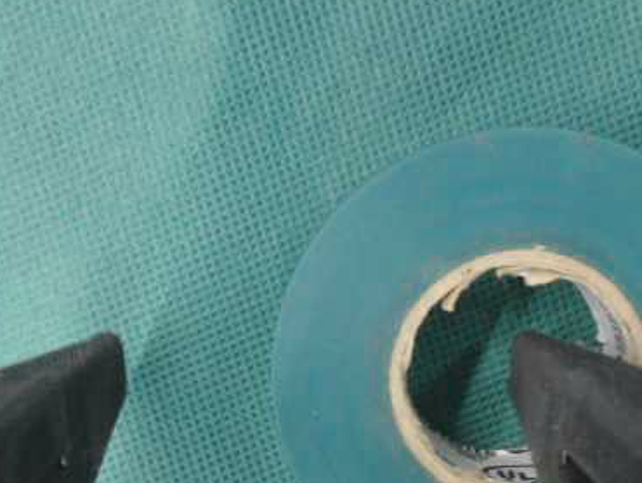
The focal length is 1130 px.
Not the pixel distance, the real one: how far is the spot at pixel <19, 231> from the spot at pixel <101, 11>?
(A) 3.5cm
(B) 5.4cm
A
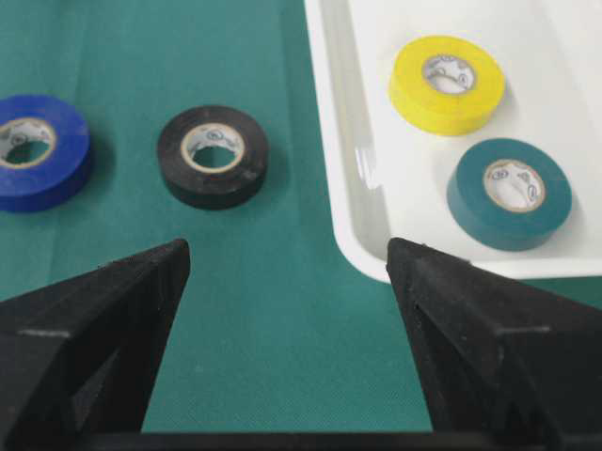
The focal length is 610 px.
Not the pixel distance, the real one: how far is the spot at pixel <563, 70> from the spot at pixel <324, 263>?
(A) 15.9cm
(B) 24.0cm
B
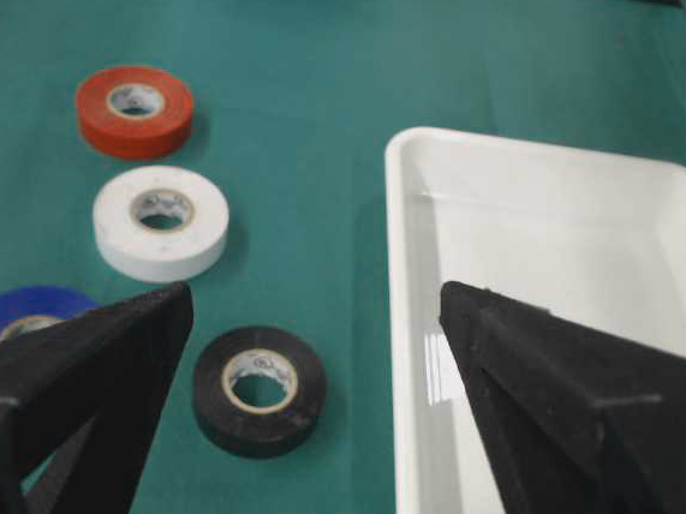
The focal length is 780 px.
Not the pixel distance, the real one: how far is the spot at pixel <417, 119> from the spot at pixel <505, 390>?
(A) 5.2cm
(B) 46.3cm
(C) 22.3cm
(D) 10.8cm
B
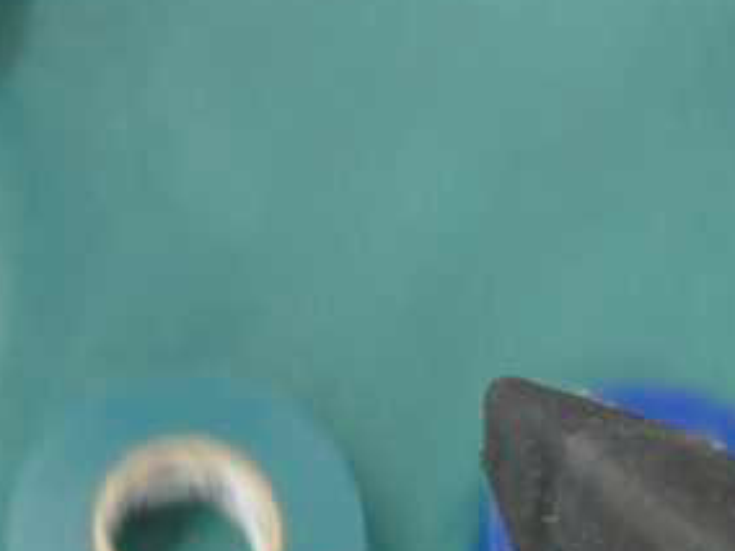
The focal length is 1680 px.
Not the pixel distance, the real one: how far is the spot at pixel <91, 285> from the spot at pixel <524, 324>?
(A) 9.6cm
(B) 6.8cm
A
